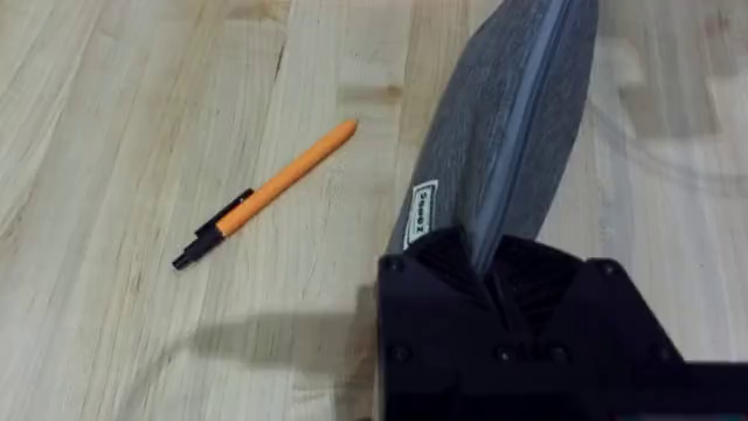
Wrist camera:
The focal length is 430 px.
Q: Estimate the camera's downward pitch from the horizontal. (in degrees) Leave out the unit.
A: 71
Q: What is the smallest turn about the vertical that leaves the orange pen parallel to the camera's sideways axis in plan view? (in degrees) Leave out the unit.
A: 44
